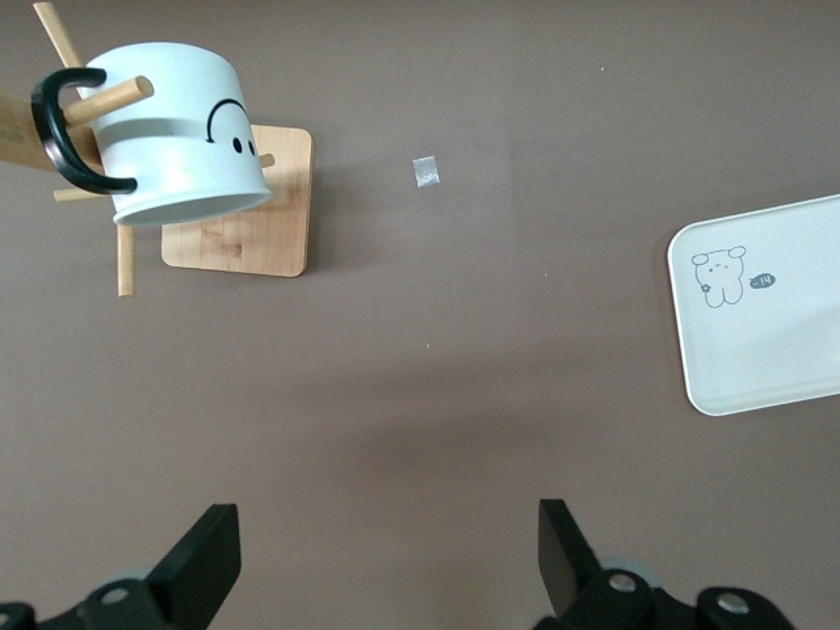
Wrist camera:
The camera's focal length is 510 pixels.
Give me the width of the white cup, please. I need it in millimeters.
I'd estimate 107 millimeters.
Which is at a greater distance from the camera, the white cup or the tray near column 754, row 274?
The tray is the farther one.
